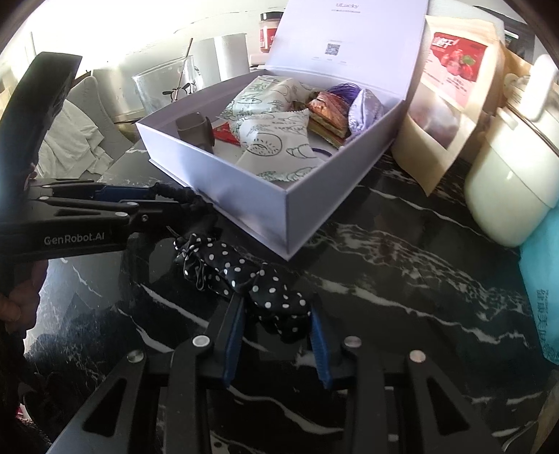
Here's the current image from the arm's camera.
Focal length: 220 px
the point at (342, 416) distance to camera: 8 cm
d(the black polka-dot scrunchie near (226, 265), the box near (240, 193)): 4 cm
the black polka-dot scrunchie near (226, 265)/the point at (265, 131) closer to camera: The black polka-dot scrunchie near (226, 265)
range to the point at (433, 210): 17 cm
farther from viewpoint the point at (242, 409) vs the box near (240, 193): The box near (240, 193)
nearer item, the point at (331, 320) vs the point at (189, 357): The point at (189, 357)
the point at (203, 349) distance to camera: 7 cm
the point at (331, 320) / the point at (265, 131) distance: 14 cm
